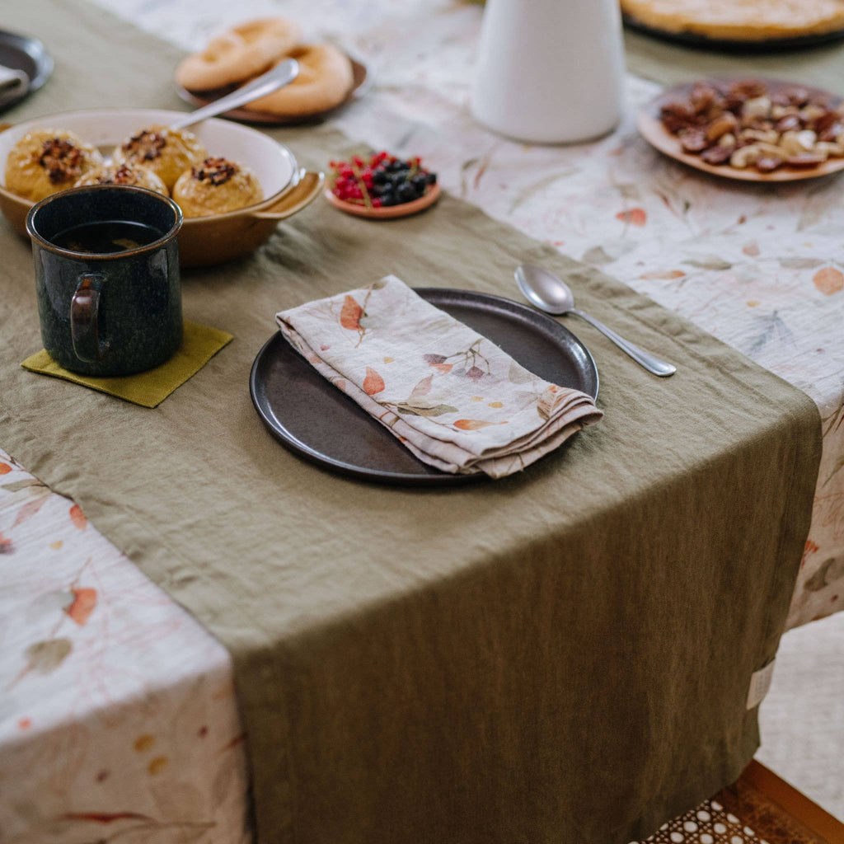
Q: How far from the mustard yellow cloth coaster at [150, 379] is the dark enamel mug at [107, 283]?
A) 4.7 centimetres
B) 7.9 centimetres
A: B)
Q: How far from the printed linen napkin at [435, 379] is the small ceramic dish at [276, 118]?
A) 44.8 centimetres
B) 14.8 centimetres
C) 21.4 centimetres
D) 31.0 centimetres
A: A)
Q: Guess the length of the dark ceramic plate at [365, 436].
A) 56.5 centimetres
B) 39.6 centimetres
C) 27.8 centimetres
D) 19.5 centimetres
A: D)
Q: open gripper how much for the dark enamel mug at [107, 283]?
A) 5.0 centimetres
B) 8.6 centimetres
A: B)
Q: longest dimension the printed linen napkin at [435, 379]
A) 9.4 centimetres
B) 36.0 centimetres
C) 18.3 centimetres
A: C)
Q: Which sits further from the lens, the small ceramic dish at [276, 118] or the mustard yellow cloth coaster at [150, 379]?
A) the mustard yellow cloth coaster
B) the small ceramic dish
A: B)
